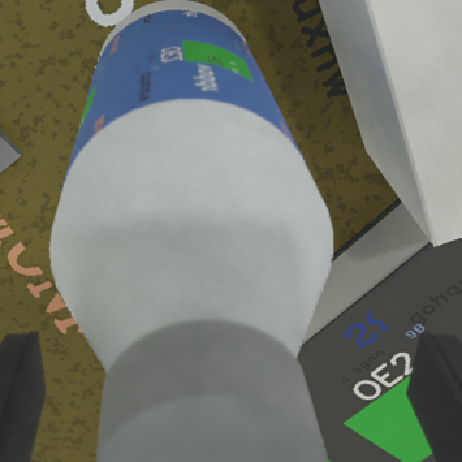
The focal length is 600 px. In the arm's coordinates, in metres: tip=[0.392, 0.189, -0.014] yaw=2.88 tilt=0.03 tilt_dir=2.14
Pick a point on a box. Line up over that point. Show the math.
Box: pixel (444, 27)
Going straight down, the gripper lands at: (210, 246)
Gap right in the image ≈ 0.056 m
Gap up in the image ≈ 0.042 m
Image right, in the arm's axes = (cos(yaw), sin(yaw)) = (cos(2.88), sin(2.88)) = (-0.966, 0.259)
Image up, in the arm's axes = (-sin(yaw), cos(yaw)) = (-0.259, -0.966)
Move = gap right × image right + gap up × image up = 0.056 × (-0.966, 0.259) + 0.042 × (-0.259, -0.966) = (-0.065, -0.026) m
Goal = tip + move = (0.392, 0.189) + (-0.065, -0.026) = (0.327, 0.163) m
Distance to move = √((-0.065)² + (-0.026)²) = 0.070 m
Lined up already (within 0.02 m)? 0.070 ≥ 0.02, so no
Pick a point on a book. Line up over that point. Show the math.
Book: pixel (437, 293)
Going straight down, the gripper lands at: (210, 246)
Gap right in the image ≈ 0.091 m
Gap up in the image ≈ -0.064 m
Image right, in the arm's axes = (cos(yaw), sin(yaw)) = (cos(2.88), sin(2.88)) = (-0.966, 0.259)
Image up, in the arm's axes = (-sin(yaw), cos(yaw)) = (-0.259, -0.966)
Move = gap right × image right + gap up × image up = 0.091 × (-0.966, 0.259) + (-0.064) × (-0.259, -0.966) = (-0.071, 0.085) m
Goal = tip + move = (0.392, 0.189) + (-0.071, 0.085) = (0.321, 0.274) m
Distance to move = √((-0.071)² + 0.085²) = 0.111 m
Lined up already (within 0.02 m)? 0.111 ≥ 0.02, so no
